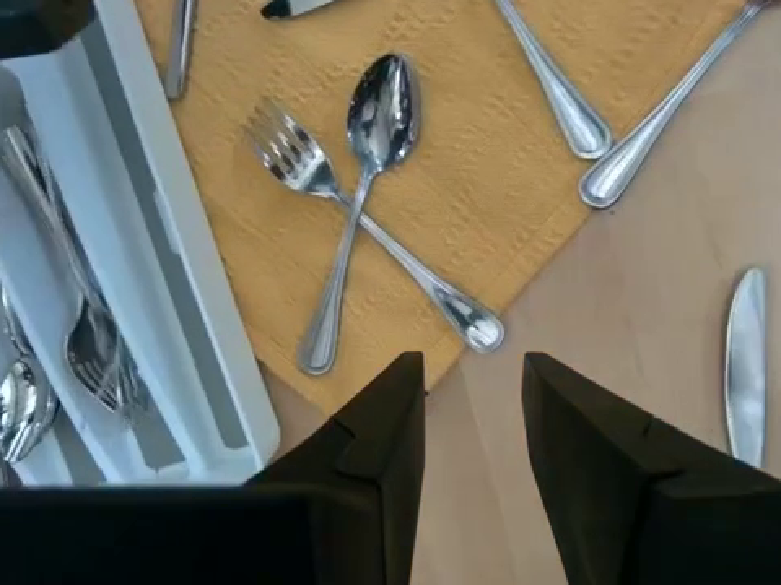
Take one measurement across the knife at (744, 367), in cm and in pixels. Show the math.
True size: about 2.0 cm
Opposite edges: (723, 367), (765, 367)
Size in pixels = 765 - 723 = 42 px
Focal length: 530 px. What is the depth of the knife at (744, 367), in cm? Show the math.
Distance from the camera = focal length * true size / size in pixels = 530 * 2.0 / 42 = 25.2 cm
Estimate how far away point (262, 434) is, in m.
0.286
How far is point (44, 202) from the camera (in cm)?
32.8
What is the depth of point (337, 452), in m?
0.065
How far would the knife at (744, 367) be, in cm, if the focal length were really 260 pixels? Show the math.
Distance from the camera = focal length * true size / size in pixels = 260 * 2.0 / 42 = 12.4 cm
